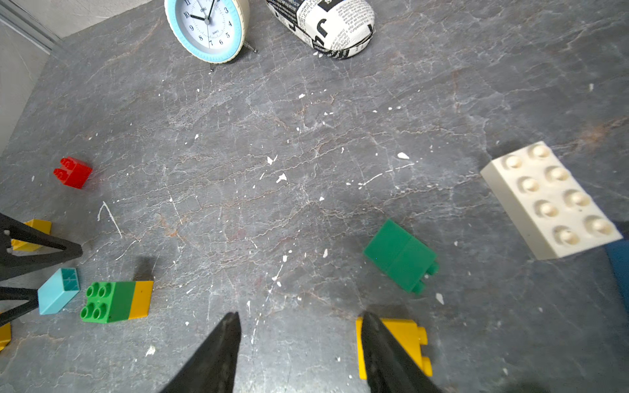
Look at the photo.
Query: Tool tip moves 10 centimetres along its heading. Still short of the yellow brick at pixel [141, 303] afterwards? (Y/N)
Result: N
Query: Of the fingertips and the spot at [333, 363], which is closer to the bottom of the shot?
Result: the spot at [333, 363]
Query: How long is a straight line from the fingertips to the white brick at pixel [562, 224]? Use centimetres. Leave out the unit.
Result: 16.0
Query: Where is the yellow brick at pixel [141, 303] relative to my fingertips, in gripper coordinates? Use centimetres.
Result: 15.9 to the left, then 9.6 down, then 8.5 forward
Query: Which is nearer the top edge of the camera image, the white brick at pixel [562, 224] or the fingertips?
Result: the white brick at pixel [562, 224]
